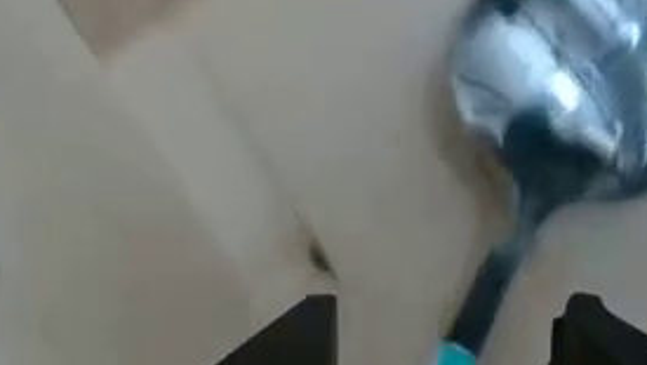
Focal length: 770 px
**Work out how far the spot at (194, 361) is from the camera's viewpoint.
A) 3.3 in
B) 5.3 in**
B)

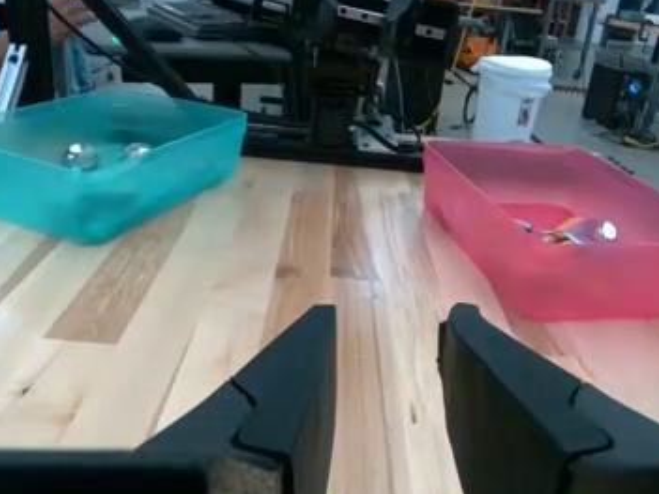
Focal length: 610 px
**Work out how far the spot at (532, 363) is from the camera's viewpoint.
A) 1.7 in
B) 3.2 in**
B)

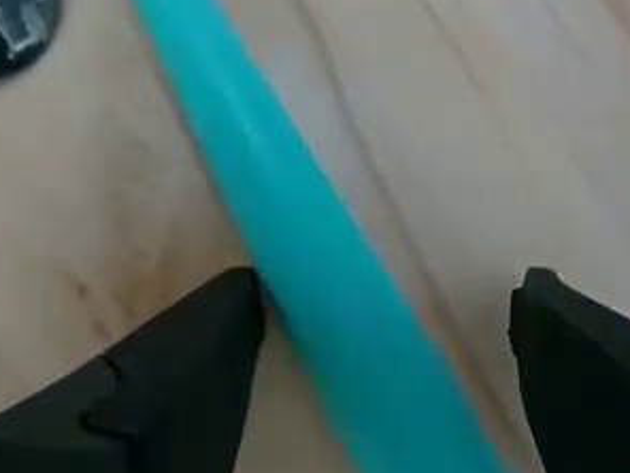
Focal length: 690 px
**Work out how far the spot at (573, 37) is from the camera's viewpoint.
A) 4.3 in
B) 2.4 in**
A)

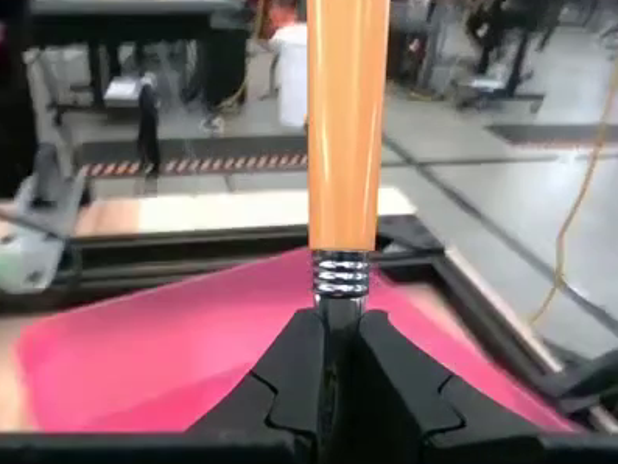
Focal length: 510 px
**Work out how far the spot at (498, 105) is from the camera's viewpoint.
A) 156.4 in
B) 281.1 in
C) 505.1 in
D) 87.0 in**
A)

